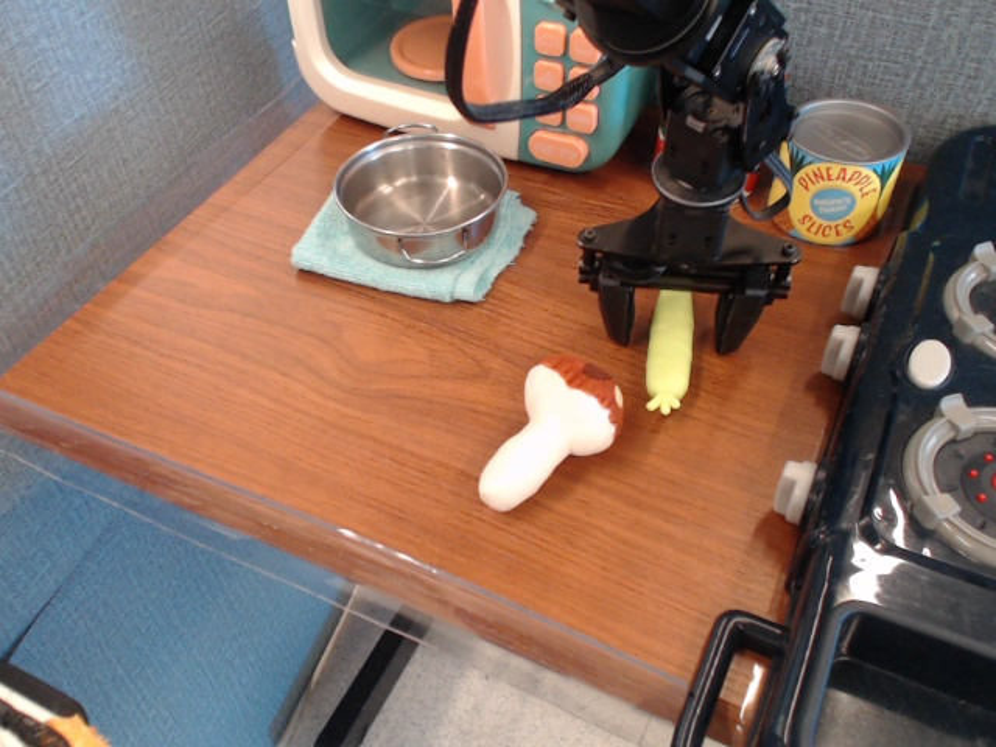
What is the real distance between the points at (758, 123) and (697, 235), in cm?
6.8
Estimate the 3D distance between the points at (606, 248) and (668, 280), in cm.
3.8
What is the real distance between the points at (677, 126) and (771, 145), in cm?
4.1
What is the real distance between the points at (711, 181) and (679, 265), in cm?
5.5
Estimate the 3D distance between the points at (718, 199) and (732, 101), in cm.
4.0
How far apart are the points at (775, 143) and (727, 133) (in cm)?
3.5
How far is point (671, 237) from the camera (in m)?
0.428
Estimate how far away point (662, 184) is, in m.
0.405
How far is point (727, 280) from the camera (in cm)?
45.5
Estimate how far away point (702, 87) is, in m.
0.389
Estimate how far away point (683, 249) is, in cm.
43.3
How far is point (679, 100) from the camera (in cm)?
38.5
